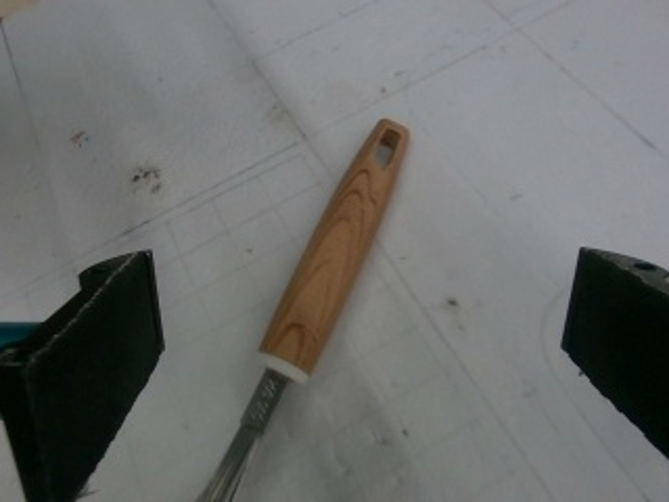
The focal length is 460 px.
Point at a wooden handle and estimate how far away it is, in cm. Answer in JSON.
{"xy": [318, 289], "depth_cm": 16.8}
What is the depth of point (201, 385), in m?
0.179
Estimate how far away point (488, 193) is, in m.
0.197
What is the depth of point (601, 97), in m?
0.211
